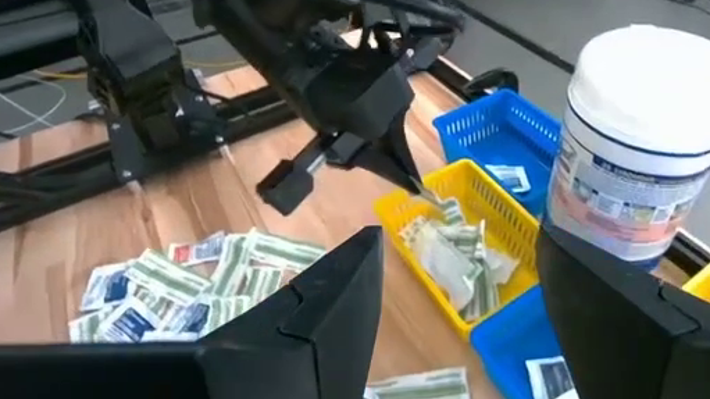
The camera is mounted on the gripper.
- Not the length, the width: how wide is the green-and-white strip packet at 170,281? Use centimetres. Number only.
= 3.1
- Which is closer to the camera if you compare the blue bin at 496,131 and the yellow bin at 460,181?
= yellow bin
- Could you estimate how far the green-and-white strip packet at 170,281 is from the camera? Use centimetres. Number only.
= 42.2
